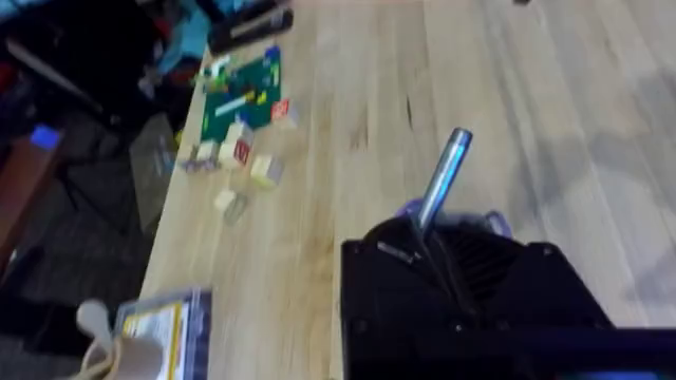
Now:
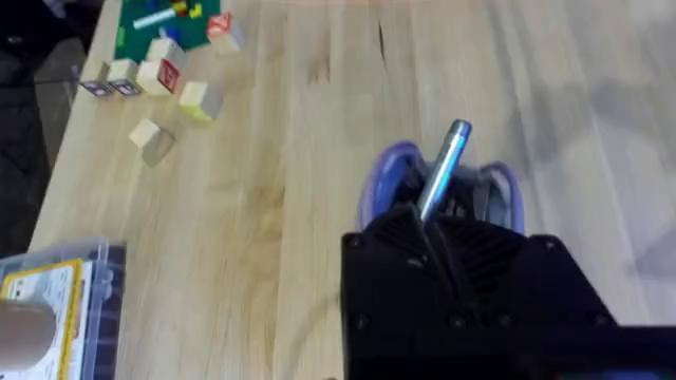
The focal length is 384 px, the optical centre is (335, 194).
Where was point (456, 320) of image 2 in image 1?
on the gripper
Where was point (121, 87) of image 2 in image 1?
[207, 163]
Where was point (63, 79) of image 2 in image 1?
[153, 150]
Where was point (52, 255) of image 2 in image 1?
[157, 301]
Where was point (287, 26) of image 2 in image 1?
[332, 106]
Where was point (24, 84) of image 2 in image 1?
[121, 157]
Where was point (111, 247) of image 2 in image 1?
[201, 293]
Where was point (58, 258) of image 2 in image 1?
[163, 302]
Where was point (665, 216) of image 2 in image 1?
[663, 249]
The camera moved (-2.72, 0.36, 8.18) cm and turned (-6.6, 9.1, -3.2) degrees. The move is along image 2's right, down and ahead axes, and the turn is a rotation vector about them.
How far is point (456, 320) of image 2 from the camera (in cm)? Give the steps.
In image 1: it moves with the camera, so can't triangulate
Depth by eye ≈ 12.5 cm
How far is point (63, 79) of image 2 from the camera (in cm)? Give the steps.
In image 1: (153, 150)
Lens distortion: small
Corrected for the turn = (153, 150) rotated by (6.6, -9.1, 3.2) degrees = (70, 84)
Shift in x = 70 - 63 = 7 px, too small to triangulate
Depth by eye ≈ 179.6 cm
